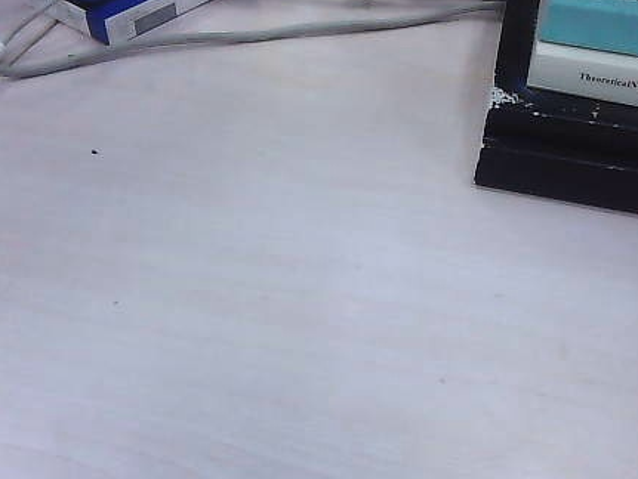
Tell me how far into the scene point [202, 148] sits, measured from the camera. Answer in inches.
About 16.6 in
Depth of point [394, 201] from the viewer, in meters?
About 0.389 m
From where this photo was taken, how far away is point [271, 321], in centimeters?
About 32.5 cm
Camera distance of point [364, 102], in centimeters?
About 46.2 cm
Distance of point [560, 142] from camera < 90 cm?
Yes
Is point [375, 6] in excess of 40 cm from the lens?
Yes
